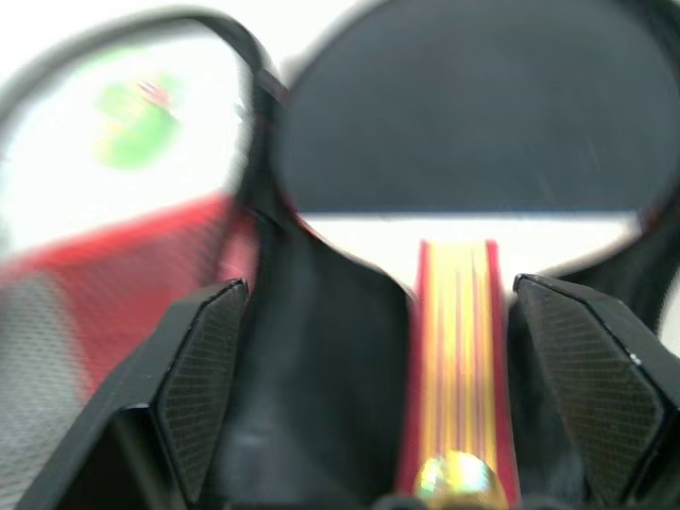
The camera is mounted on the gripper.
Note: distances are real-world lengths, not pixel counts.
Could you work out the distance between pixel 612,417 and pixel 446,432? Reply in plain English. Close to 5.1 cm.
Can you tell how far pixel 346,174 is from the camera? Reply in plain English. Close to 18.3 cm.
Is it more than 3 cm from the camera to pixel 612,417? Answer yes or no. Yes
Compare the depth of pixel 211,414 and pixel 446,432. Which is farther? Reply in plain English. Pixel 446,432 lies farther out.
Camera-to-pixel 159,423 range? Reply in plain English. That's 6.1 cm.
